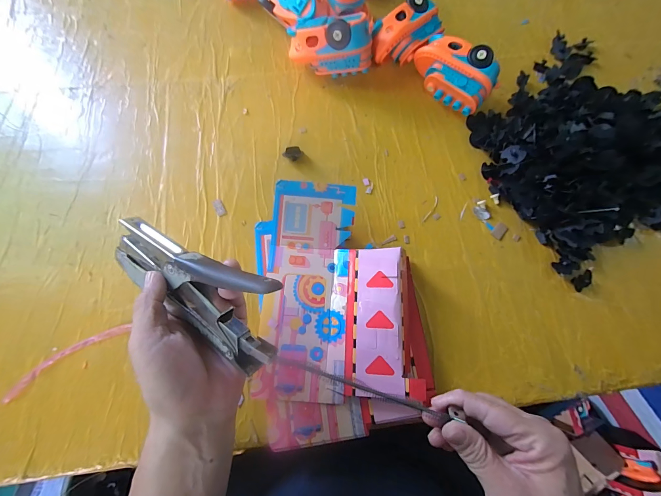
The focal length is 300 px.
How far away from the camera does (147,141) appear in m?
0.479

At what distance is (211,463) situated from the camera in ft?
0.773

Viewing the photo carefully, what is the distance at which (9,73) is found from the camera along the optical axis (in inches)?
20.19

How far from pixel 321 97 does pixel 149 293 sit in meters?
0.423

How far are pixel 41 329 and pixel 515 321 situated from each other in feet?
2.008

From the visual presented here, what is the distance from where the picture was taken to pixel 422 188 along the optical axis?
0.468 meters

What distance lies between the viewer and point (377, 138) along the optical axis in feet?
1.627

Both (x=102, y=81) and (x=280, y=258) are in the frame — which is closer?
(x=280, y=258)

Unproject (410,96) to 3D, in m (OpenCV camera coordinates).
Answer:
(0.141, -0.266, 0.533)

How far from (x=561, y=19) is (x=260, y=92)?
62.7cm

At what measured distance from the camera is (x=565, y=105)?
0.498 metres

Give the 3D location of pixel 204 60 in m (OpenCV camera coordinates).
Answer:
(-0.224, -0.333, 0.537)

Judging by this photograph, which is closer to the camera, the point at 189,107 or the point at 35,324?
the point at 35,324

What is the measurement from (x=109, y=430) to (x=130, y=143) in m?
0.402

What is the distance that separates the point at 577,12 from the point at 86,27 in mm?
958

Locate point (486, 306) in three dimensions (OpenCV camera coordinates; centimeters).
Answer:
(21.2, 7.9, 41.2)

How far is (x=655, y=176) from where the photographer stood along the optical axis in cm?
46.0

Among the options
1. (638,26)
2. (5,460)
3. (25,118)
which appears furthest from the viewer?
(638,26)

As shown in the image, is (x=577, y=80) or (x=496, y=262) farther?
(x=577, y=80)

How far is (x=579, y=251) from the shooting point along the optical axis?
43.6 centimetres

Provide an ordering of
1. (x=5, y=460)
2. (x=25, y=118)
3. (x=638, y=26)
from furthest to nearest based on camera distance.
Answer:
(x=638, y=26) → (x=25, y=118) → (x=5, y=460)

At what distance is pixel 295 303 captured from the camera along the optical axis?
0.379 metres

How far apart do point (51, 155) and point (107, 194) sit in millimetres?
110
